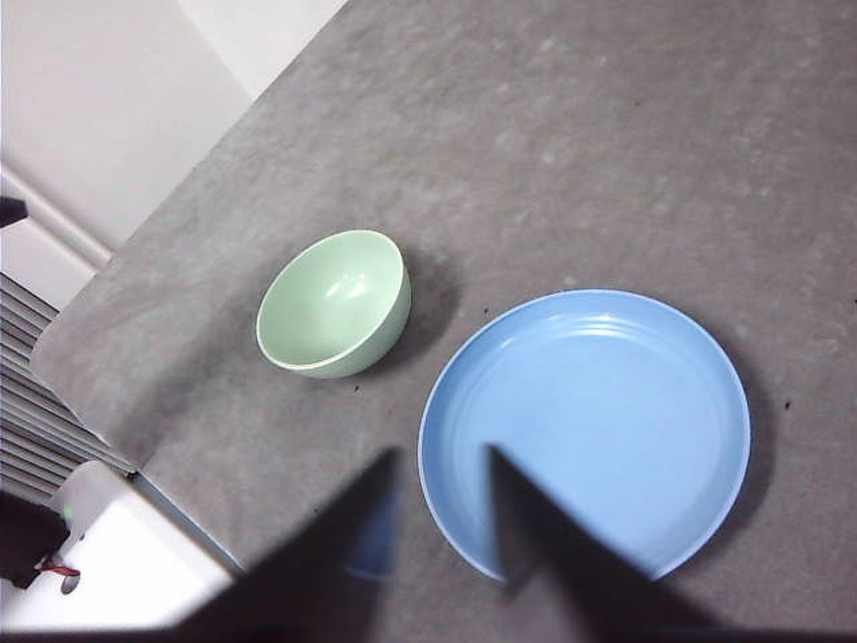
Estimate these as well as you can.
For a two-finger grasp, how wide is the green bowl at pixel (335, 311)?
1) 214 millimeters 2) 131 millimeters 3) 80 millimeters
2)
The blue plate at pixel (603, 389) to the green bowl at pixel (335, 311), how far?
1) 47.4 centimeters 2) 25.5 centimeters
2)
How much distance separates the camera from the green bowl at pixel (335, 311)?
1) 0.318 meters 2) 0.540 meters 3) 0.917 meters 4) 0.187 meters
2)
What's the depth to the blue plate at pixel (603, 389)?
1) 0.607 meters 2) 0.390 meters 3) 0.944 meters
2)
